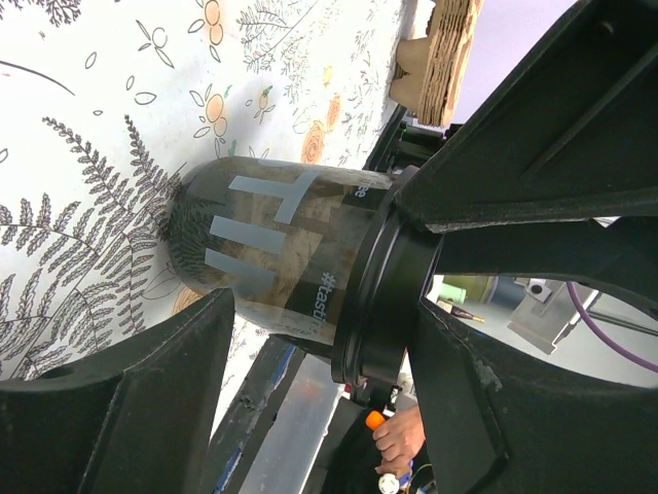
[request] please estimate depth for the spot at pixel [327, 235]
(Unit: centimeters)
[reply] About 13.4 centimeters
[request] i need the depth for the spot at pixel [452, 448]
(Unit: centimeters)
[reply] About 9.3 centimeters
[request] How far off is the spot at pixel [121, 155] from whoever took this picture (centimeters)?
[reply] About 13.7 centimeters
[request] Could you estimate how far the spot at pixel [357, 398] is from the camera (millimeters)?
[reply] About 1075 millimeters
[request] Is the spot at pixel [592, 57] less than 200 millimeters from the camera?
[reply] Yes
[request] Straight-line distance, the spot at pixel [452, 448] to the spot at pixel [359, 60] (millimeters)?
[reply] About 317 millimeters
